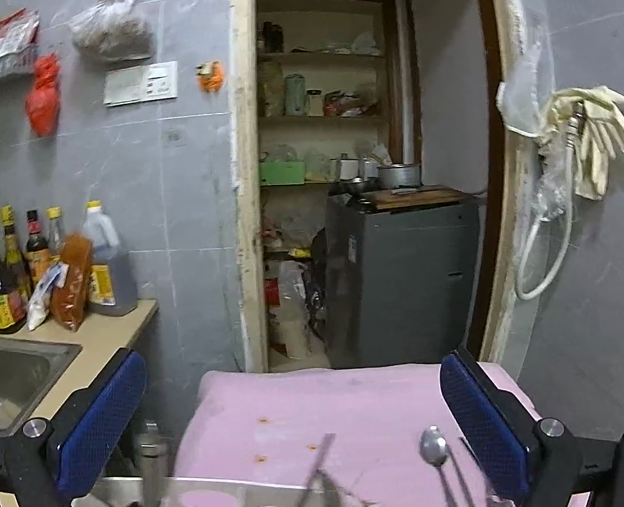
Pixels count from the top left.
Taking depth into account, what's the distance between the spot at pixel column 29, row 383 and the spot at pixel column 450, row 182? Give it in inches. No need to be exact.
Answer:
65 inches
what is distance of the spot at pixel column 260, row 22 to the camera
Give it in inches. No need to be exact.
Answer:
70 inches
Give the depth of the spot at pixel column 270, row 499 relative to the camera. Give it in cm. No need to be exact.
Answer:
21 centimeters
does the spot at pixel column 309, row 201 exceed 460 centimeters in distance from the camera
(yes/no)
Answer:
no
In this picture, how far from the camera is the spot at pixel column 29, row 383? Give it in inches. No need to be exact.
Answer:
20 inches
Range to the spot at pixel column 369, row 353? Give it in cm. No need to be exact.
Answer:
130 centimeters
